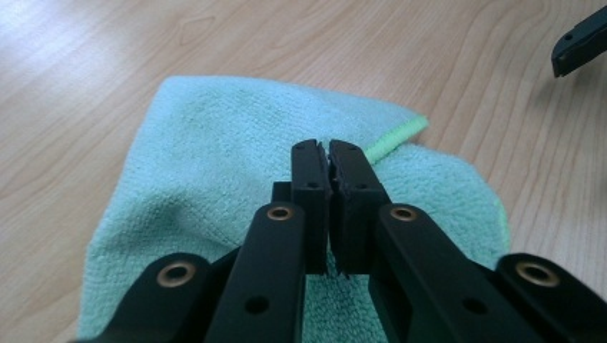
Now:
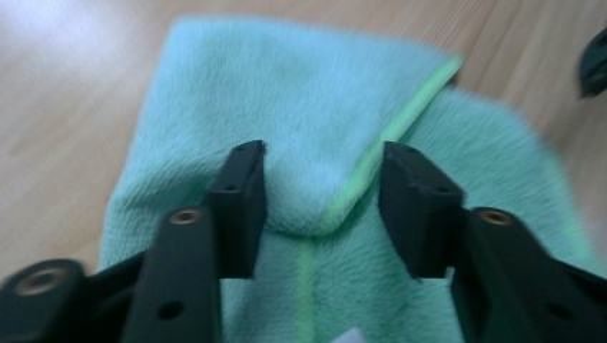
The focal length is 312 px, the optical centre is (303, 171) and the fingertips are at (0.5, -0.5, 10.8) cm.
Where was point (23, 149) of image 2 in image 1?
[5, 197]
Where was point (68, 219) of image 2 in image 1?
[47, 269]
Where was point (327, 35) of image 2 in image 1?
[301, 88]
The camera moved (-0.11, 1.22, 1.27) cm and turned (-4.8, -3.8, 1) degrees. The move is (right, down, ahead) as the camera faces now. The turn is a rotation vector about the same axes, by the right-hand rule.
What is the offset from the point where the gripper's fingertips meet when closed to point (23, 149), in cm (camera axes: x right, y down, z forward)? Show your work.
In image 1: (5, 197)
Lens distortion: small
Corrected for the turn = (5, 197) rotated by (4.8, 3.8, -1) degrees = (44, 175)
Parallax in y = 175 - 149 = 26 px
Pixels from centre = 175 - 171 = 4 px
Depth = (focal length * move down - pixels from centre * move ahead) / parallax = (312 * 1.22 - 4 * 1.27) / 26 = (380.64 - 5.08) / 26 = 375.56 / 26 = 14.4 cm
Right of the camera: about -13.1 cm
Down from the camera: about -1.1 cm
Offset = (right, down, depth) - fingertips = (-13.1, -1.1, 14.4) - (0.5, -0.5, 10.8) = (-13.6, -0.6, 3.6) cm
Between the fingers? no
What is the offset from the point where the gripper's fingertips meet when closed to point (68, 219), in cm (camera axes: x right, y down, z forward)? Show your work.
In image 1: (47, 269)
Lens distortion: small
Corrected for the turn = (47, 269) rotated by (4.8, 3.8, -1) degrees = (86, 241)
Parallax in y = 241 - 219 = 22 px
Pixels from centre = 241 - 171 = 70 px
Depth = (focal length * move down - pixels from centre * move ahead) / parallax = (312 * 1.22 - 70 * 1.27) / 22 = (380.64 - 88.9) / 22 = 291.74 / 22 = 13.3 cm
Right of the camera: about -10.2 cm
Down from the camera: about 2.1 cm
Offset = (right, down, depth) - fingertips = (-10.2, 2.1, 13.3) - (0.5, -0.5, 10.8) = (-10.7, 2.6, 2.5) cm
Between the fingers? no
